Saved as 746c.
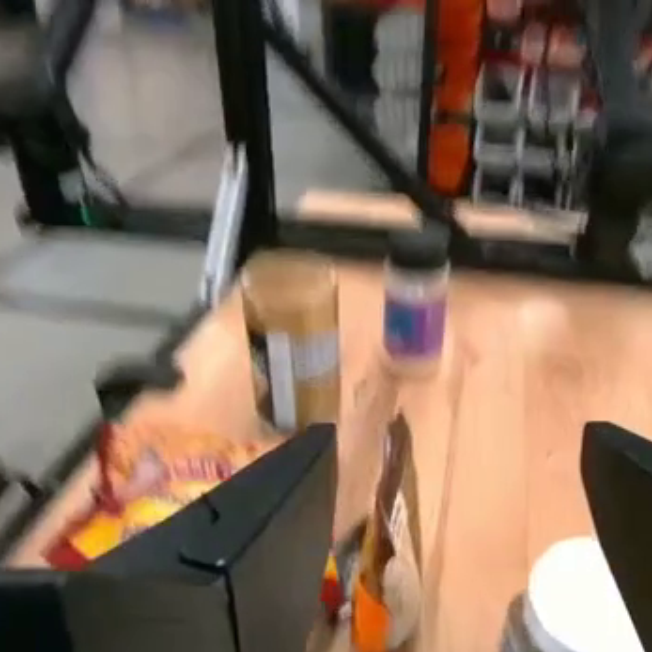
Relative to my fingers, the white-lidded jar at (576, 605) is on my right.
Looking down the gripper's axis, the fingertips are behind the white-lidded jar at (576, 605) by 2.3 in.
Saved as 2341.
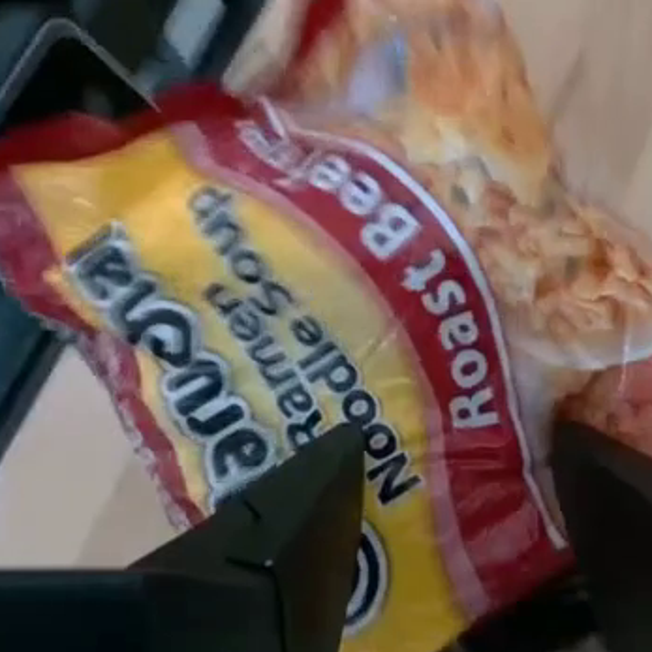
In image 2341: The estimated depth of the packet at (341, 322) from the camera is 4.1 in.
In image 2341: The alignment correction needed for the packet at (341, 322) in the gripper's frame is 0.8 in to the left and 0.9 in up.
